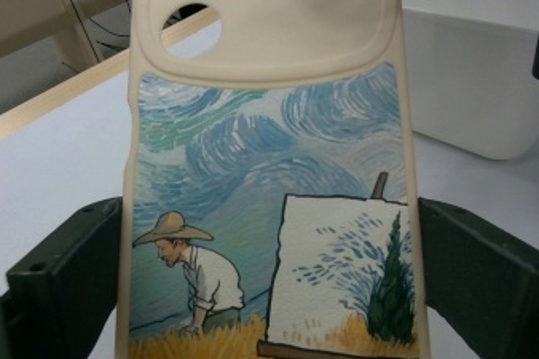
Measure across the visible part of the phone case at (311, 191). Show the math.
True size ≈ 7.0 cm
Opposite edges: (125, 191), (415, 191)
Size in the image = 415 - 125 = 290 px
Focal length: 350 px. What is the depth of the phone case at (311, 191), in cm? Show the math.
Distance = focal length × true size / size in the image = 350 × 7.0 / 290 = 8.4 cm
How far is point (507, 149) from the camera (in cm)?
23.6
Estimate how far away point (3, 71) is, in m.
2.068
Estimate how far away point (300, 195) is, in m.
0.081
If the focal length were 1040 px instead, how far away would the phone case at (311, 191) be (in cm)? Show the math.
Distance = focal length × true size / size in the image = 1040 × 7.0 / 290 = 25.1 cm
